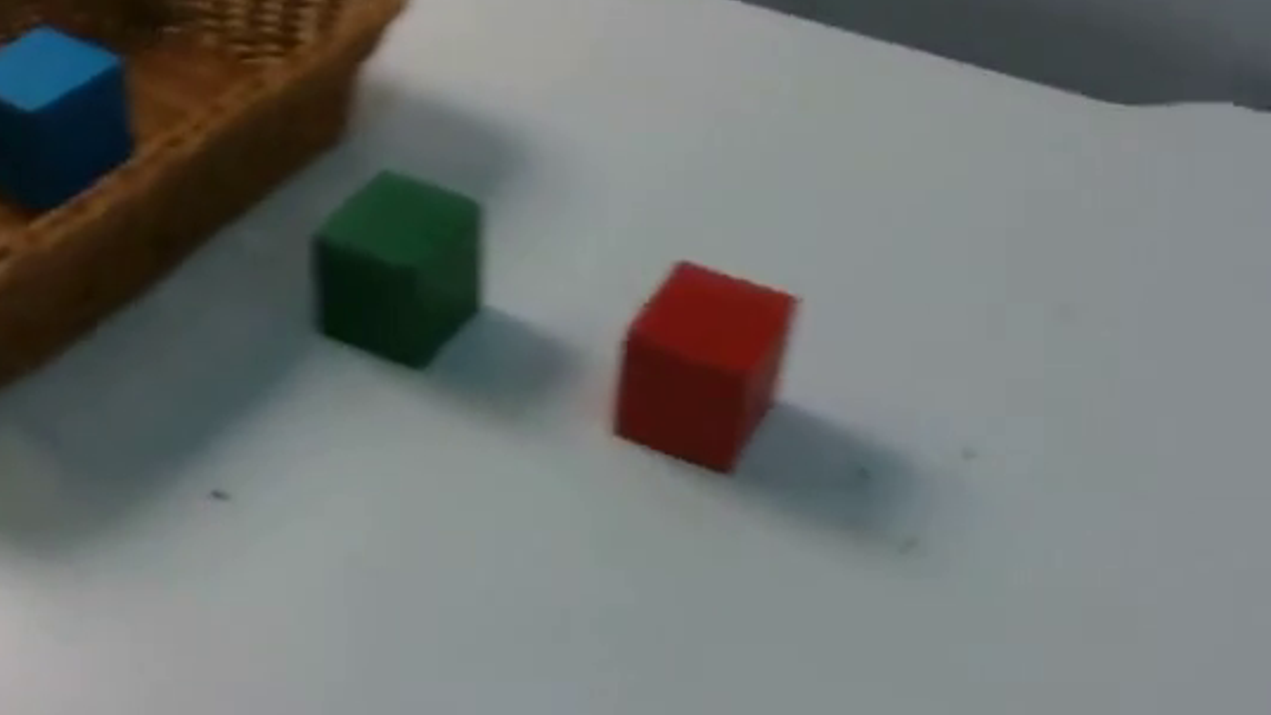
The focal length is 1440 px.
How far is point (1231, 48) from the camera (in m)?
0.728
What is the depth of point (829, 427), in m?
0.560
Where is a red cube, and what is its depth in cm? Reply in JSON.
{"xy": [706, 346], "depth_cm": 51.3}
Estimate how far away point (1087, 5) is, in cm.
75.0
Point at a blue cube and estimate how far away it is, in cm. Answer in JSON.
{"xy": [43, 102], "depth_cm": 59.0}
